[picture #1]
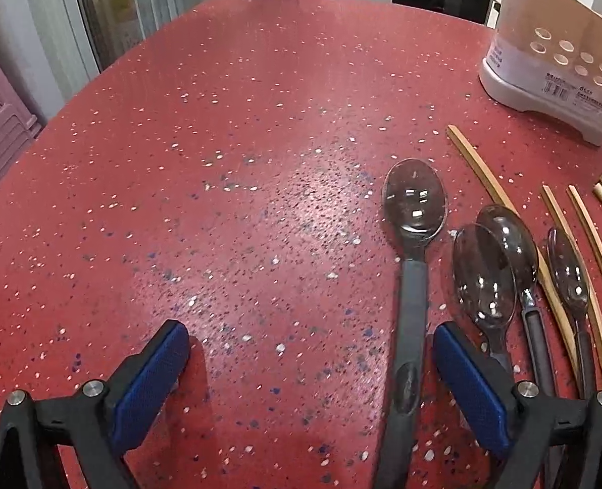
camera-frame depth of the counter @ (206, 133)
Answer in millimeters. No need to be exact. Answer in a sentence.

It's about 191 millimetres away.

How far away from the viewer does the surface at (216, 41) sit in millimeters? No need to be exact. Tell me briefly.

Somewhere near 298 millimetres.

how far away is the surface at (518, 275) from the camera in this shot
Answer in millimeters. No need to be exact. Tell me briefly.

Maybe 122 millimetres.

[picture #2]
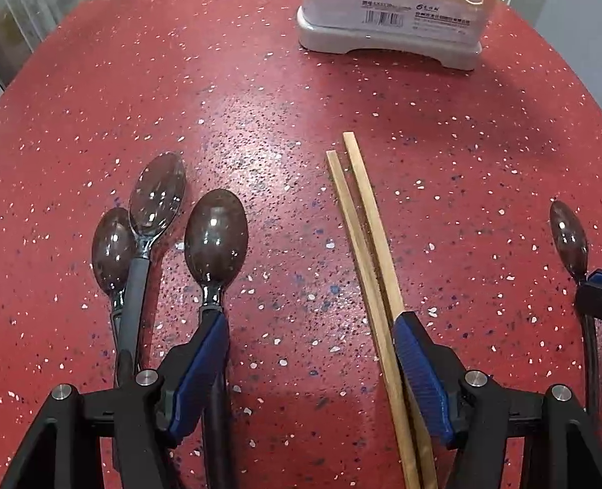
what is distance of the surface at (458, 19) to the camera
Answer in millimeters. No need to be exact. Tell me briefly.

Looks like 168 millimetres.

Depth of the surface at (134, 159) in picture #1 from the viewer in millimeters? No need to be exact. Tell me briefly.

Approximately 181 millimetres.

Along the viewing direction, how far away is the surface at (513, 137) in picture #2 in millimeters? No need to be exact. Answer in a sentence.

It's roughly 177 millimetres from the lens.

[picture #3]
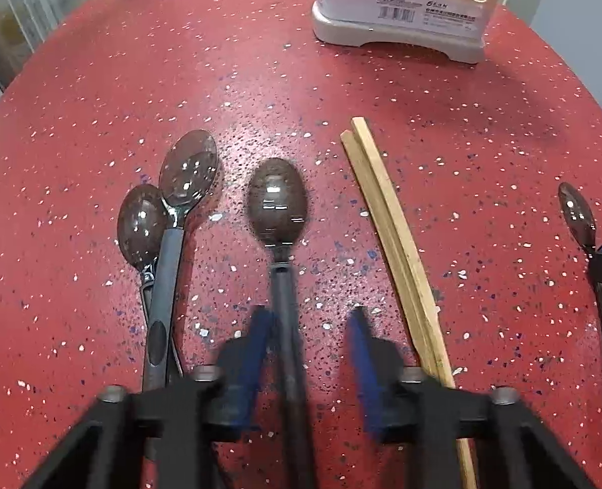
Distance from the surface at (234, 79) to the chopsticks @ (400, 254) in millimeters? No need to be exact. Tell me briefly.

About 152 millimetres.

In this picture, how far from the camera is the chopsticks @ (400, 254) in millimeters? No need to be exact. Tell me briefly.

Estimated at 124 millimetres.

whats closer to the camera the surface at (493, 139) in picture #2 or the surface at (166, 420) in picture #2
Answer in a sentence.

That would be the surface at (166, 420) in picture #2.

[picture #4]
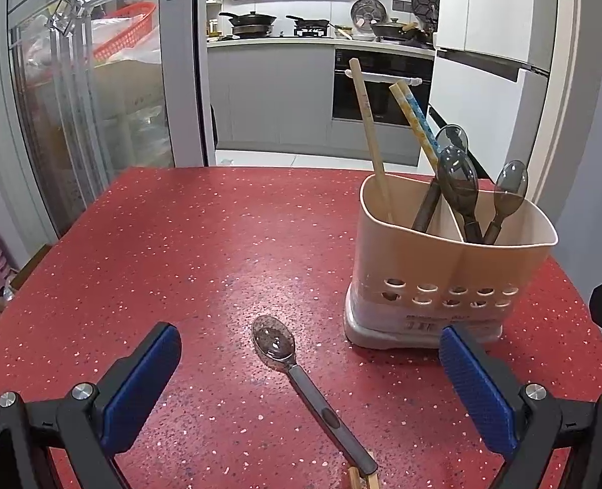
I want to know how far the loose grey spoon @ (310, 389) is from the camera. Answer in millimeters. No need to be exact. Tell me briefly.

229 millimetres or so.

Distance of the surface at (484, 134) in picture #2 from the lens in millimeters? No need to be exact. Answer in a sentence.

The depth is 177 millimetres.

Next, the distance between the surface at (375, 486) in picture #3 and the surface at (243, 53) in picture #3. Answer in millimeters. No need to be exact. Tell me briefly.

Just about 266 millimetres.

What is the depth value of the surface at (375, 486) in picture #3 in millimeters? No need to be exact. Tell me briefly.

89 millimetres or so.

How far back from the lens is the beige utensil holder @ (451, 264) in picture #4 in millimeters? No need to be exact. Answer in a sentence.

The beige utensil holder @ (451, 264) in picture #4 sits about 189 millimetres away.

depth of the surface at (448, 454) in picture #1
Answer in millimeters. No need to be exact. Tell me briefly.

Depth: 88 millimetres.

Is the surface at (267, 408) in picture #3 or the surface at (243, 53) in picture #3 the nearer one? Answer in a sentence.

The surface at (267, 408) in picture #3 sits closer.

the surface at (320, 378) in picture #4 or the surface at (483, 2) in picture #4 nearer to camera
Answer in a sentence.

The nearer one is the surface at (320, 378) in picture #4.

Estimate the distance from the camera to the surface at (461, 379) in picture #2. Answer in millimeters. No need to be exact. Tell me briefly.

About 73 millimetres from the camera.

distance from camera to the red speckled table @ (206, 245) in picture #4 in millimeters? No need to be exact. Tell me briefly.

Depth: 379 millimetres.

